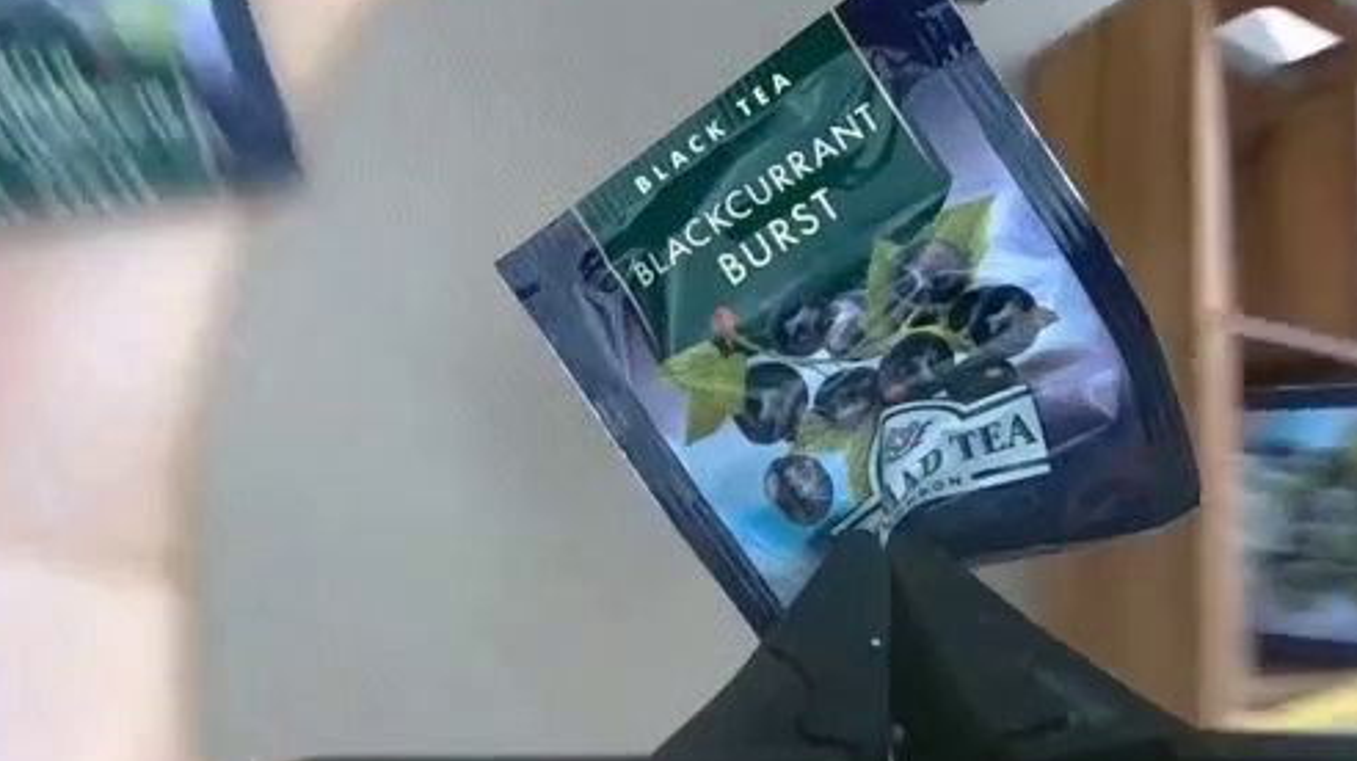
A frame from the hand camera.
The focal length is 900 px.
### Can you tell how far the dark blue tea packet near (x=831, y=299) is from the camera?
11.0 cm.

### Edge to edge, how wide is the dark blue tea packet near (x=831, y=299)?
6.4 cm.

